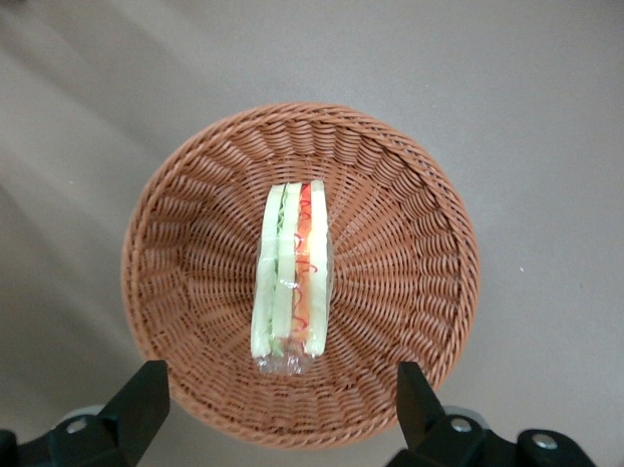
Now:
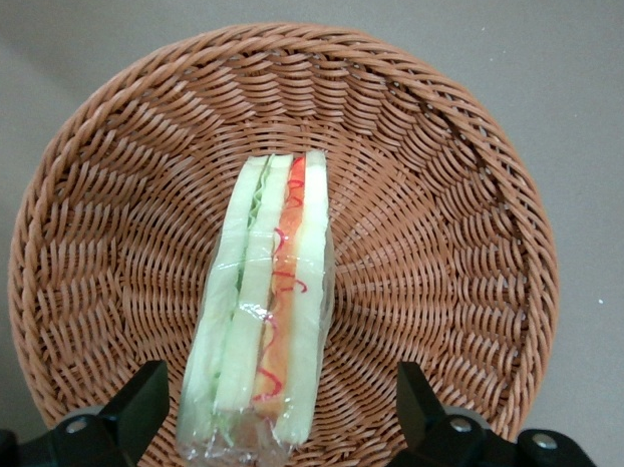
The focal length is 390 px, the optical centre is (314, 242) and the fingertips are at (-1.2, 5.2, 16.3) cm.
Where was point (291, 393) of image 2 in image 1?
[312, 327]
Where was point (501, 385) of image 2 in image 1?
[447, 327]
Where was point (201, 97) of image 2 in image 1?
[239, 149]
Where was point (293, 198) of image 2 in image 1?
[304, 213]
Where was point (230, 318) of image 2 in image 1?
[274, 289]
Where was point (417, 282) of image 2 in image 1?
[391, 263]
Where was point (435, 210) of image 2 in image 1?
[401, 213]
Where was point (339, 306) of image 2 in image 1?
[338, 282]
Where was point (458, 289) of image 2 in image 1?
[420, 266]
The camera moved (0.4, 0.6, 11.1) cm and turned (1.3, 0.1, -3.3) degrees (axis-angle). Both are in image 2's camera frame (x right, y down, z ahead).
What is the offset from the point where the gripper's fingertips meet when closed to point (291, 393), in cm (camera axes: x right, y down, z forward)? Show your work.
In image 1: (312, 327)
Lens distortion: small
Corrected for the turn = (312, 327) rotated by (-1.3, -0.1, 3.3) degrees = (306, 336)
Parallax in y = 336 - 393 = -57 px
Pixels from centre = 336 - 242 = 94 px
Depth = (focal length * move down - pixels from centre * move ahead) / parallax = (390 * 0.6 - 94 * 11.1) / (-57) = (234 - 1043.4) / (-57) = -809.4 / (-57) = 14.2 cm
Right of the camera = (x - centre x) * depth / focal length = (291 - 314) * 14.2 / 390 = -0.8 cm
Down from the camera = (y - centre y) * depth / focal length = (393 - 242) * 14.2 / 390 = 5.5 cm
Offset = (right, down, depth) - fingertips = (-0.8, 5.5, 14.2) - (-1.2, 5.2, 16.3) = (0.4, 0.3, -2.1) cm
Between the fingers? yes
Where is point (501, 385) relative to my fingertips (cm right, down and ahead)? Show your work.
In image 1: (447, 327)
Lens distortion: small
Corrected for the turn = (447, 327) rotated by (-1.3, -0.1, 3.3) degrees = (442, 344)
Parallax in x = 442 - 501 = -59 px
Pixels from centre = 442 - 314 = 128 px
Depth = (focal length * move right - pixels from centre * move ahead) / parallax = (390 * 0.4 - 128 * 11.1) / (-59) = (156 - 1420.8) / (-59) = -1264.8 / (-59) = 21.4 cm
Right of the camera = (x - centre x) * depth / focal length = (501 - 314) * 21.4 / 390 = 10.3 cm
Down from the camera = (y - centre y) * depth / focal length = (385 - 242) * 21.4 / 390 = 7.8 cm
Offset = (right, down, depth) - fingertips = (10.3, 7.8, 21.4) - (-1.2, 5.2, 16.3) = (11.5, 2.6, 5.1) cm
Between the fingers? no
